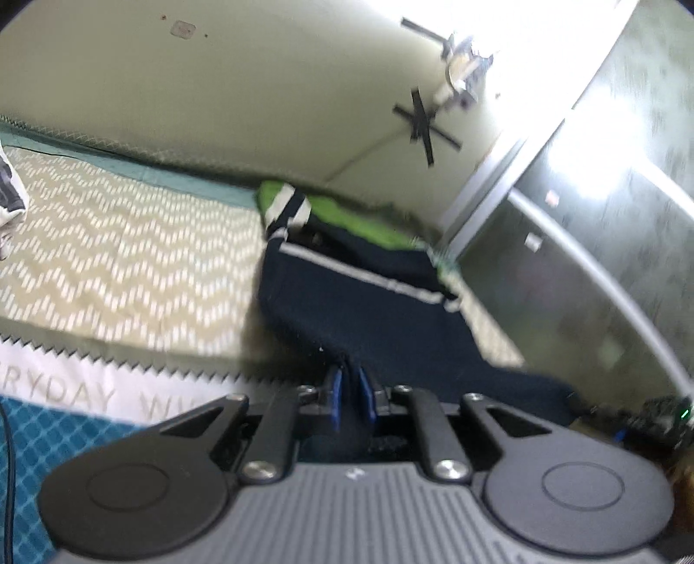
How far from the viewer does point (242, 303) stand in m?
0.30

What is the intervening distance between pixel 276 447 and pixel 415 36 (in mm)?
648

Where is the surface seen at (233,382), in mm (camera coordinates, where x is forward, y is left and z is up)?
(229, 91, -66)

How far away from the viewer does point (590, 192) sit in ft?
1.81

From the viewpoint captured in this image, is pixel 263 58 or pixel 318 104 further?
pixel 318 104

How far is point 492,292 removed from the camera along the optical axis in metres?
0.73

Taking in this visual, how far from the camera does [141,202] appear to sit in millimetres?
313

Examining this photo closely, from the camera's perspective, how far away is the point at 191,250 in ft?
1.01

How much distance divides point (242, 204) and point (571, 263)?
66.9 centimetres

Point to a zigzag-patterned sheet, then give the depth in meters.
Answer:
(142, 260), 0.257 meters

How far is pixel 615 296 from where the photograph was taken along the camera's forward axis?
1.700ft

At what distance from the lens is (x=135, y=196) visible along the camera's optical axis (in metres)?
0.32

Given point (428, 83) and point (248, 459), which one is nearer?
point (248, 459)

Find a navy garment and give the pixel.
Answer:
(368,303)

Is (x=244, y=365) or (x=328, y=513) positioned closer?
(x=328, y=513)

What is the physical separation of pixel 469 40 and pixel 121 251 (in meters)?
0.70

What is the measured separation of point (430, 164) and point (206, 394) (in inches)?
26.66

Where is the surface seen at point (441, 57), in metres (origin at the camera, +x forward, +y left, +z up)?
(0.489, -0.178, 0.474)

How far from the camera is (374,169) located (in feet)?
2.08

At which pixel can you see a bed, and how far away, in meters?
[130,242], 0.262 meters
